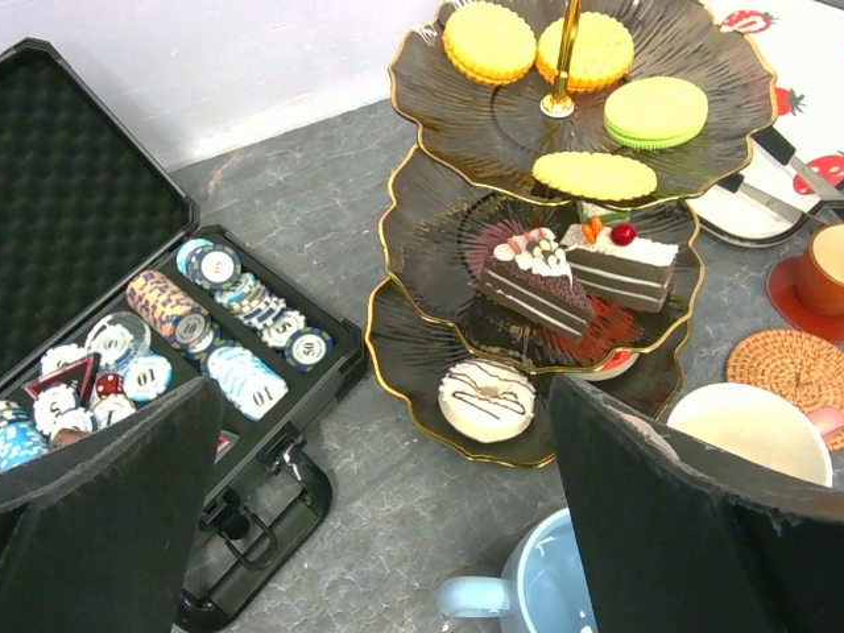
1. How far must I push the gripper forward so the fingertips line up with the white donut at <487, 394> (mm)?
Still 139 millimetres.
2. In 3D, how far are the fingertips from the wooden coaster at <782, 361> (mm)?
The gap is 415 millimetres.
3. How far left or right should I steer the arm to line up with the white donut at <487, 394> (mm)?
Estimate: 73 millimetres right.
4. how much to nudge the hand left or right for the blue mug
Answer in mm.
Roughly 48 millimetres right.
